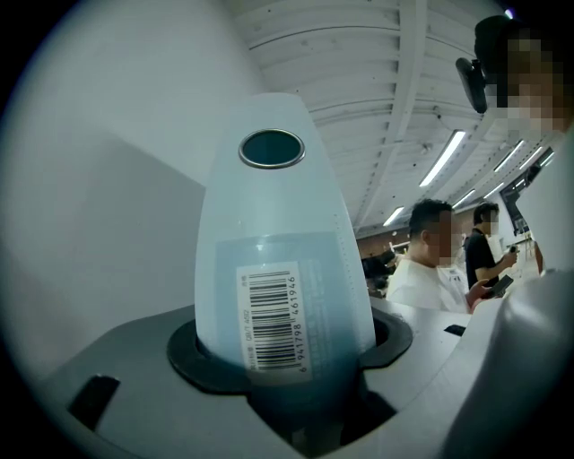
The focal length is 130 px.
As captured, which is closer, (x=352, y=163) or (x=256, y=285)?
(x=256, y=285)

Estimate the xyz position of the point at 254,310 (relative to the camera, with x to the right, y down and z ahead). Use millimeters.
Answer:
(-17, 41, 61)

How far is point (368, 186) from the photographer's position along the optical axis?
2.40 m

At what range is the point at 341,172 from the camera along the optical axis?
6.593 feet

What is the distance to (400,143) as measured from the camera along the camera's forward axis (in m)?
1.22

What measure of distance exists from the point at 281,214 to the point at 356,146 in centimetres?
203.5

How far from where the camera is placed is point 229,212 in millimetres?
80

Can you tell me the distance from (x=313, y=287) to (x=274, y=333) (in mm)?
31

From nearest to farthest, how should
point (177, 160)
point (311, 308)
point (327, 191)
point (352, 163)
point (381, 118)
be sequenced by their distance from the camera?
point (311, 308), point (327, 191), point (177, 160), point (381, 118), point (352, 163)

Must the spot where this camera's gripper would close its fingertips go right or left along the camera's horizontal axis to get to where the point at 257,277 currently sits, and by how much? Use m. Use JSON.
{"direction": "left", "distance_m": 0.024}

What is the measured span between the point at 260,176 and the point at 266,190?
14mm

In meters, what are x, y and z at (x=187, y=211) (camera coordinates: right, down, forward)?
(-0.099, -0.018, 0.114)

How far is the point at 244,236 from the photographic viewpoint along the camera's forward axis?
0.07 meters

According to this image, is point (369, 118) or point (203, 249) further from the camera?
point (369, 118)

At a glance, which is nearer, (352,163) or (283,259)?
(283,259)

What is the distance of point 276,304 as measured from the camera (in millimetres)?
62

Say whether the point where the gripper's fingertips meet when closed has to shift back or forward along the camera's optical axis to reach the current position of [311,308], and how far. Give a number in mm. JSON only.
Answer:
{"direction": "back", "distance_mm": 48}

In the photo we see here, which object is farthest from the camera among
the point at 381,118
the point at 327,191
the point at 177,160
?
the point at 381,118

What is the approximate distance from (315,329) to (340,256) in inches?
1.59

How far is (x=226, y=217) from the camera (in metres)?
0.08

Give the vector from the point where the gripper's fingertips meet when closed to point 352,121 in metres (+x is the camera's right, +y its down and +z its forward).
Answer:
(0.697, -1.257, 1.088)

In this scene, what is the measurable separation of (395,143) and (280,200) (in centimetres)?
202.6

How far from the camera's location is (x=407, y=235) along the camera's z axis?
3.77m

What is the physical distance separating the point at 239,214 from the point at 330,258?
0.06 m

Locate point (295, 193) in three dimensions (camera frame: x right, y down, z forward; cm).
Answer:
(0.4, -2.3, 8.5)

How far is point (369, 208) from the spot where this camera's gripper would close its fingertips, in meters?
3.40

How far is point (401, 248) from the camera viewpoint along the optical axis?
12.387ft
